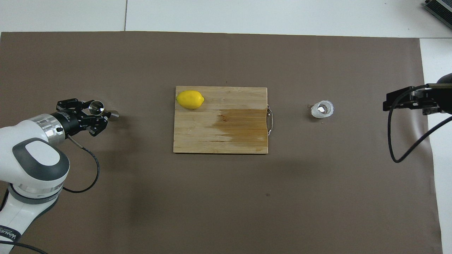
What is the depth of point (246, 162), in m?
0.863
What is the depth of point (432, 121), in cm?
89.0
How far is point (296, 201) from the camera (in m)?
0.851
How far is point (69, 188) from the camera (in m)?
0.837
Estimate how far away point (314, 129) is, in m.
0.886
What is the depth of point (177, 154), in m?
0.857
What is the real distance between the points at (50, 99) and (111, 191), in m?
0.412
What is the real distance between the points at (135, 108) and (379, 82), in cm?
91.7
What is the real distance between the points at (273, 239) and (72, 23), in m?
1.094
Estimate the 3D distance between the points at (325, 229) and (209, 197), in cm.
41.6
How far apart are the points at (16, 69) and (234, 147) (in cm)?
86.2
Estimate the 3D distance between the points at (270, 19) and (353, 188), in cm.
70.1
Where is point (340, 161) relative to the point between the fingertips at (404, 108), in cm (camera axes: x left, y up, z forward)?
-1.1, -16.2, 32.5
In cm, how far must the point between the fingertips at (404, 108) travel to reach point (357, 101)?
37.3
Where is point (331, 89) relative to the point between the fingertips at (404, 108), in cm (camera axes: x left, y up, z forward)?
0.5, 9.8, 36.1
